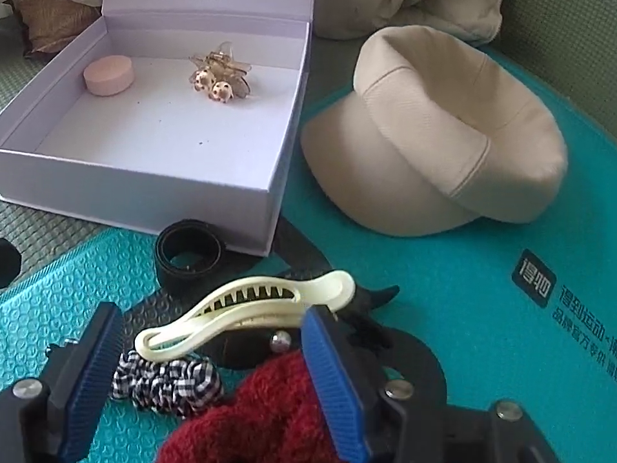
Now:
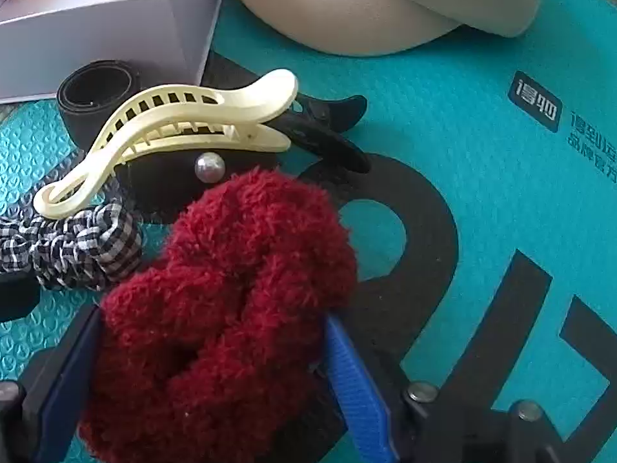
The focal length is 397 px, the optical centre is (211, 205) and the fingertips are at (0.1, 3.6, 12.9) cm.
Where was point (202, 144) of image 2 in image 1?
[278, 324]
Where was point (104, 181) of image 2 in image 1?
[202, 345]
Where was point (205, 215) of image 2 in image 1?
[264, 377]
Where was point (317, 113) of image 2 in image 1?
[362, 301]
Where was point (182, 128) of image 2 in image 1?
[267, 314]
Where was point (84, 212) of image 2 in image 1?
[179, 361]
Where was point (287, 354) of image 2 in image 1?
out of view
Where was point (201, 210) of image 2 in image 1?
[262, 373]
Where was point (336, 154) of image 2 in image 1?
[369, 334]
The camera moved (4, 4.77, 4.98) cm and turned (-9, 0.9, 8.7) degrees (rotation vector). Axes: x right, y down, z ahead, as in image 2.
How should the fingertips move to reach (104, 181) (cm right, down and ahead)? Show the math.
Match in image 1: (202, 345)
Lens distortion: small
Corrected for the turn = (202, 345) rotated by (9, -0.9, -8.7) degrees = (212, 278)
Shift in x = 212 - 104 = 108 px
Pixels from centre = 212 - 211 = 1 px
Depth = (focal length * move right - pixels from centre * move ahead) / shift = (397 * 4 - 1 * 4.98) / 108 = (1588 - 4.98) / 108 = 1583.02 / 108 = 14.7 cm
Right of the camera = (x - centre x) * depth / focal length = (104 - 211) * 14.7 / 397 = -4.0 cm
Down from the camera = (y - centre y) * depth / focal length = (181 - 205) * 14.7 / 397 = -0.9 cm
From the fingertips = (right, down, depth) - fingertips = (-4.0, -0.9, 14.7) - (0.1, 3.6, 12.9) = (-4.1, -4.5, 1.8) cm
Would the fingertips close on that exact spot? no
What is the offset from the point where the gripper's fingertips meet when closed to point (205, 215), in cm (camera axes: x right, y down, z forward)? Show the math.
Match in image 1: (264, 377)
Lens distortion: too large to triangulate
Depth: about 11.8 cm
Right of the camera = (x - centre x) * depth / focal length = (205 - 211) * 11.8 / 397 = -0.2 cm
Down from the camera = (y - centre y) * depth / focal length = (215 - 205) * 11.8 / 397 = 0.3 cm
From the fingertips = (right, down, depth) - fingertips = (-0.2, 0.3, 11.8) - (0.1, 3.6, 12.9) = (-0.3, -3.3, -1.1) cm
Would the fingertips close on that exact spot? no
